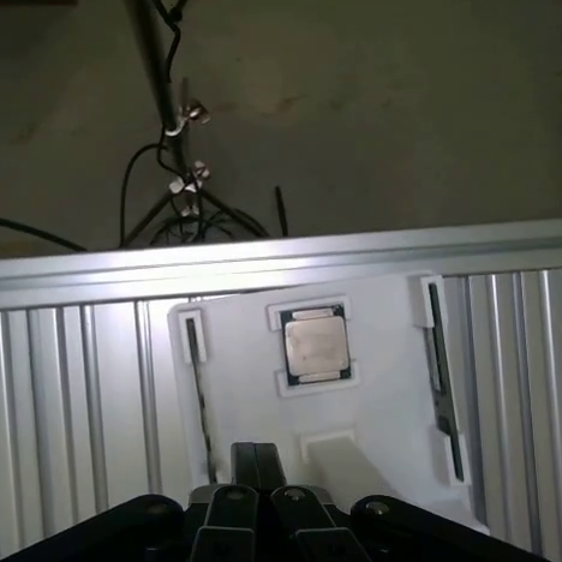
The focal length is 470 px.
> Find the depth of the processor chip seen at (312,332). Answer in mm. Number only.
325
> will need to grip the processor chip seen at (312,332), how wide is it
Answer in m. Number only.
0.044
